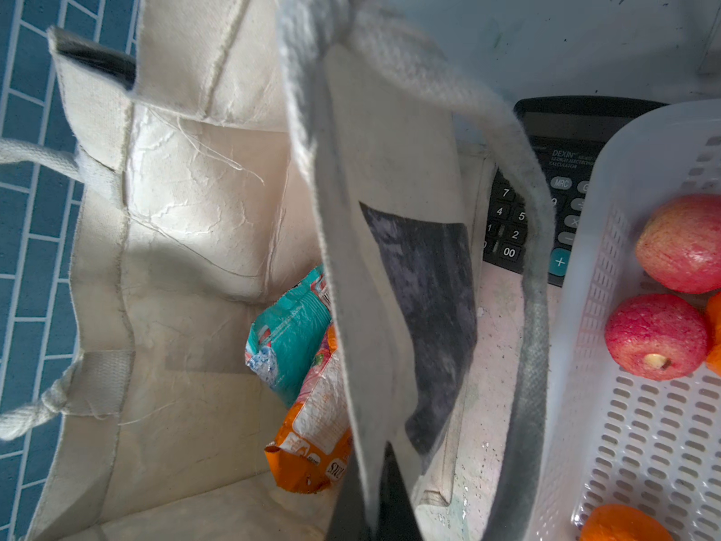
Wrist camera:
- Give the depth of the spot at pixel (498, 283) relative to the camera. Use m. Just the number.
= 0.315
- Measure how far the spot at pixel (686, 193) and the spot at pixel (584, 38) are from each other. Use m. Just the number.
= 0.182
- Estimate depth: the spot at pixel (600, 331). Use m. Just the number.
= 0.233
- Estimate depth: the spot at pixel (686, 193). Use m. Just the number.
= 0.213
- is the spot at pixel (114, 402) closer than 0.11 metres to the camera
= No.
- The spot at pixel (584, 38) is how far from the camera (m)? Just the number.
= 0.300
